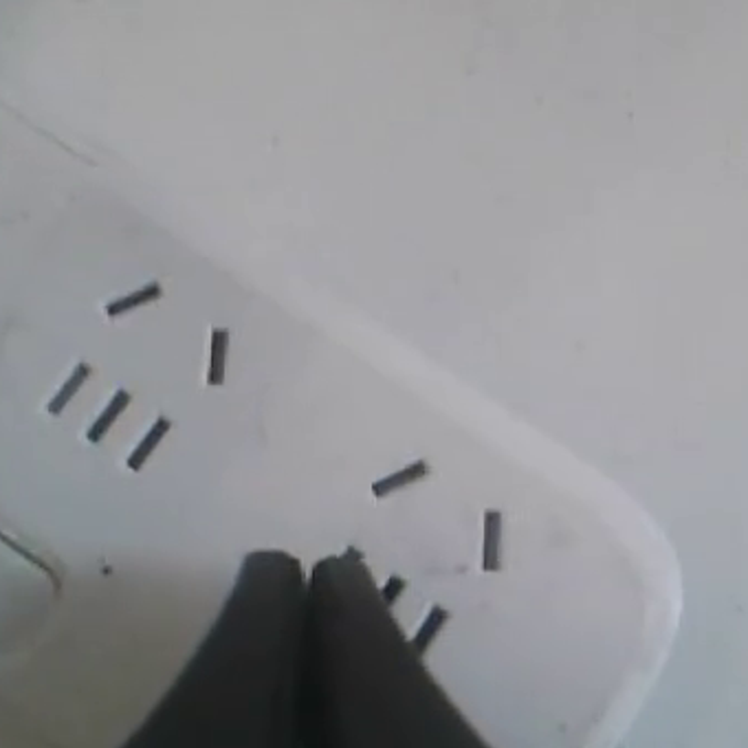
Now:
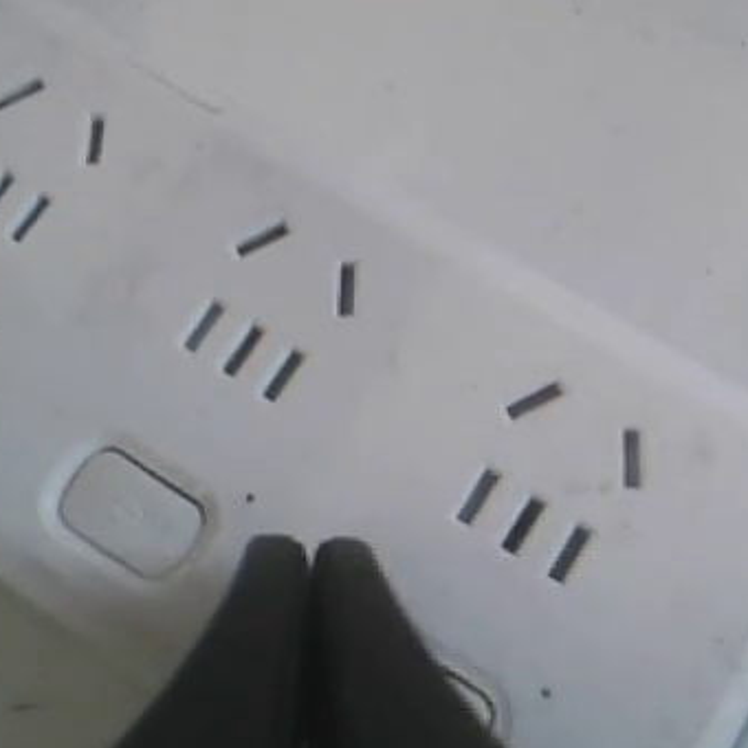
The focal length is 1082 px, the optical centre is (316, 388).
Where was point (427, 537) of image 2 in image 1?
hidden
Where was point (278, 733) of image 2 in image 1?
on the gripper
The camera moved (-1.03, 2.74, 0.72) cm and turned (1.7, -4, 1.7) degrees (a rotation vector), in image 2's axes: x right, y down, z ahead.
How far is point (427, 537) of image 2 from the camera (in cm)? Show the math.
In image 1: hidden, so can't triangulate
Depth by eye ≈ 12.2 cm
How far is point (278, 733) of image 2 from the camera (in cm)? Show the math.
In image 1: it moves with the camera, so can't triangulate
Depth by eye ≈ 8.9 cm
